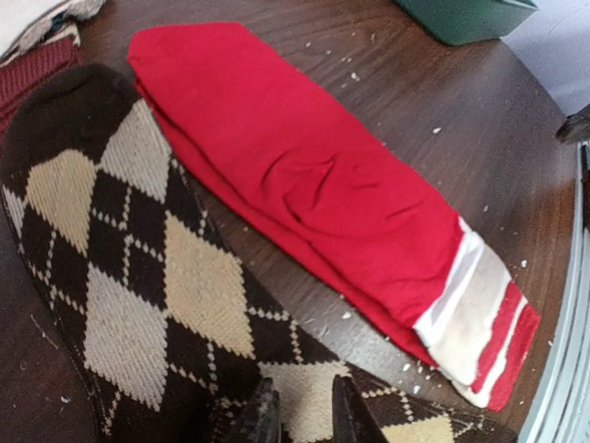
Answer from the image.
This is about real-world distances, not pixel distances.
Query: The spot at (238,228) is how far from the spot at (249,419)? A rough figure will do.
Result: That's roughly 8 cm.
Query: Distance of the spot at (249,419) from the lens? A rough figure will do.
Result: Roughly 7 cm from the viewpoint.
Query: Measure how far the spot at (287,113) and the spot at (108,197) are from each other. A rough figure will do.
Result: My estimate is 9 cm.
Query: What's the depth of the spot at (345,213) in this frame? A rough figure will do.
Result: It's 13 cm away.
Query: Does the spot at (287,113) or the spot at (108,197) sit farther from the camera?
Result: The spot at (287,113) is more distant.
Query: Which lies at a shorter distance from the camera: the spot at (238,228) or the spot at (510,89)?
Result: The spot at (238,228), by the look of it.
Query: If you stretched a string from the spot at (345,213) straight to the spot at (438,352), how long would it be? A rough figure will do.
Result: I get 8 cm.
